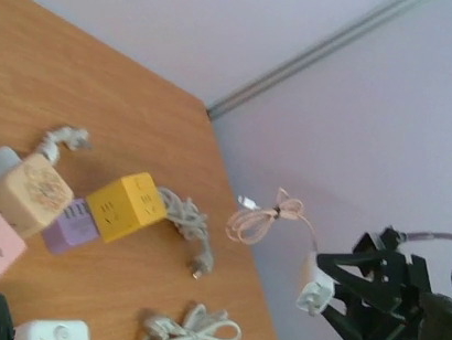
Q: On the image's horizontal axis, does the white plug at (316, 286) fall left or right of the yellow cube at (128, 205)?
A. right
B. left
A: A. right
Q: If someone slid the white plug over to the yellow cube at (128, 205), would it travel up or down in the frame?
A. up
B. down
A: A. up
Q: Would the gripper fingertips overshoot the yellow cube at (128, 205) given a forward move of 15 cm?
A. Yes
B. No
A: B. No
